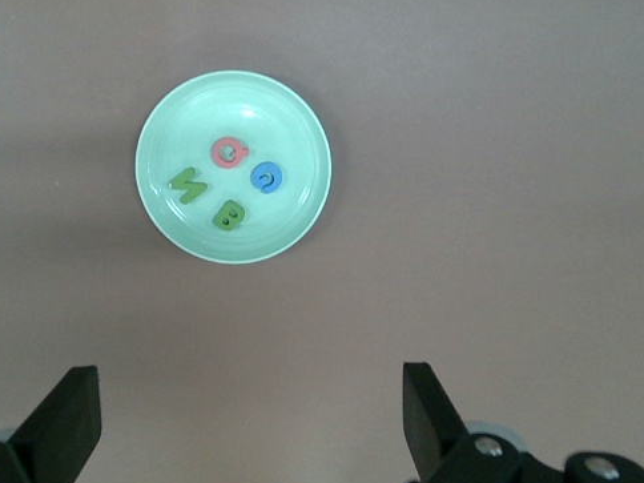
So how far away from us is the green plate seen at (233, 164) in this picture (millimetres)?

541 millimetres

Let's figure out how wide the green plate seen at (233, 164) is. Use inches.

7.8 inches

